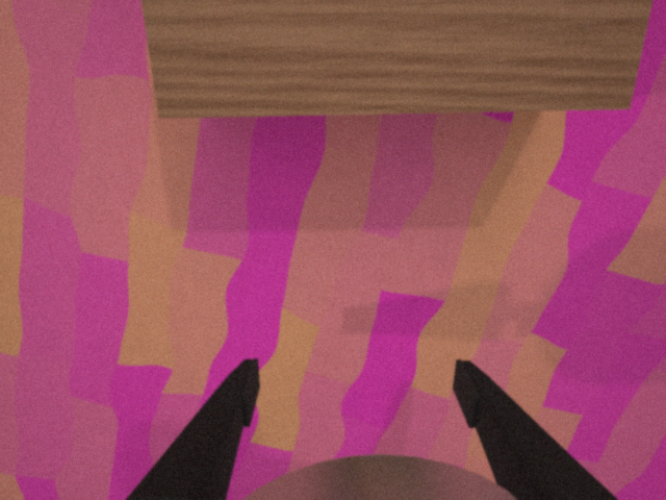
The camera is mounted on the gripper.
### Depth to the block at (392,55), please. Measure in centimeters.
It's 10.7 centimeters away.

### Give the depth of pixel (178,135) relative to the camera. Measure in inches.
Approximately 6.4 inches.

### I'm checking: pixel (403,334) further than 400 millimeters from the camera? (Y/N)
N

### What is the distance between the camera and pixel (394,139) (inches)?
The depth is 6.4 inches.

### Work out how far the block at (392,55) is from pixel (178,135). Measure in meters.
0.096 meters

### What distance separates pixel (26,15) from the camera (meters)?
I'd estimate 0.148 meters.

